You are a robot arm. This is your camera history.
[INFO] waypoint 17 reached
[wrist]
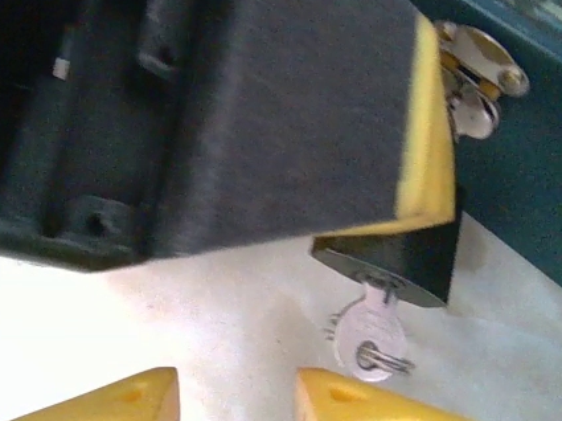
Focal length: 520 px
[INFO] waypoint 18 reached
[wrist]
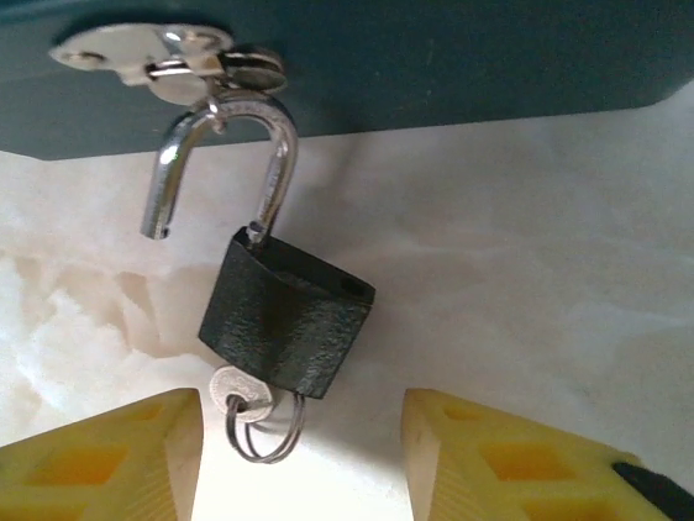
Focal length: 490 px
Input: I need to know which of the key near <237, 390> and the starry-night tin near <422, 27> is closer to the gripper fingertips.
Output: The key
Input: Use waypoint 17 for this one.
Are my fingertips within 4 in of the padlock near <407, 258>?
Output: Yes
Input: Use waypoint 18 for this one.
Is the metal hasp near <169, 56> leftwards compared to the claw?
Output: Yes
